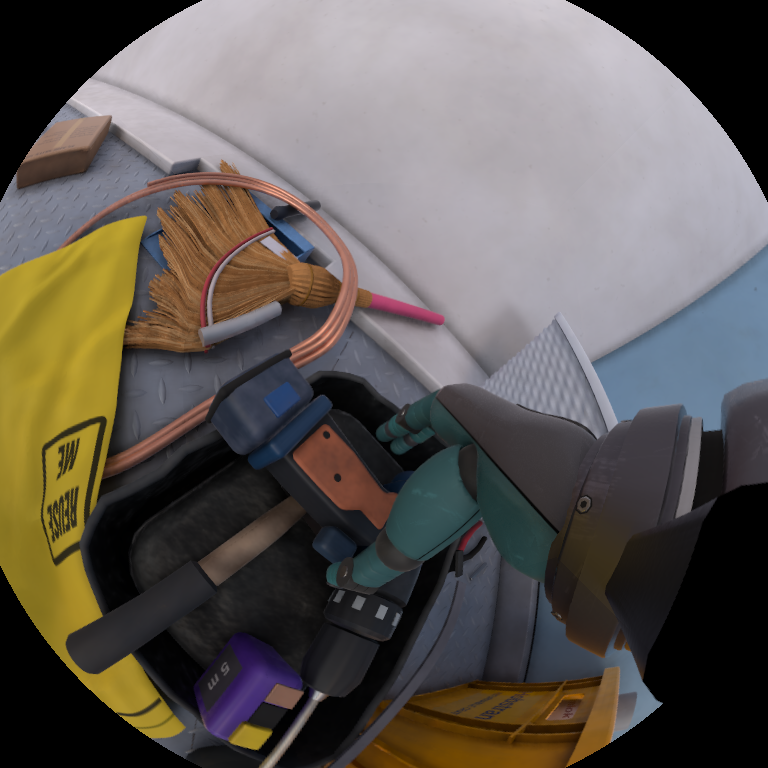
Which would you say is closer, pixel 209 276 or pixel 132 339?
pixel 132 339

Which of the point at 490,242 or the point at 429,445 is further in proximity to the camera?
the point at 490,242

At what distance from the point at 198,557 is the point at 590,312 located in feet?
2.568

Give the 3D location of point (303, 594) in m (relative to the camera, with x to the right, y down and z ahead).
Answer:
(-0.059, 0.155, 0.137)

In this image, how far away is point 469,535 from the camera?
0.373 meters

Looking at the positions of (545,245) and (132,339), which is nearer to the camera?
(132,339)

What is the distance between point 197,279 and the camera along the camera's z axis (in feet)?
0.674

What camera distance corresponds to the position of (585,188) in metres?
0.288

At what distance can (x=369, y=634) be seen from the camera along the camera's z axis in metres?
0.100

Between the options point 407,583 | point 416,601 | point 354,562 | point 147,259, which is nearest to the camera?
point 354,562

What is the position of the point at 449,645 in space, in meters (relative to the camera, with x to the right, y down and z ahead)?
(0.104, 0.415, 0.243)

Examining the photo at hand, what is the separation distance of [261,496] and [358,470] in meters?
0.075

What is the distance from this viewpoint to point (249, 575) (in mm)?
123

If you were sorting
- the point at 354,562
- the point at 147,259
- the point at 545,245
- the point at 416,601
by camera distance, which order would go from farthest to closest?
1. the point at 545,245
2. the point at 147,259
3. the point at 416,601
4. the point at 354,562

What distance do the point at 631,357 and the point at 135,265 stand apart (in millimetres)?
986

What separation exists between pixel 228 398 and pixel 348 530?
107mm

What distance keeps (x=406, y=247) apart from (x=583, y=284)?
423 millimetres

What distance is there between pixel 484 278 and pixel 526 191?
221 millimetres

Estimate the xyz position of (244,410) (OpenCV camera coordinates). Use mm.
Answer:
(-72, 14, 119)

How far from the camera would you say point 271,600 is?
123mm

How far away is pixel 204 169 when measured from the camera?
27.9 cm

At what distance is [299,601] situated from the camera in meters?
0.132

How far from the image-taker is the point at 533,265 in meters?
0.449
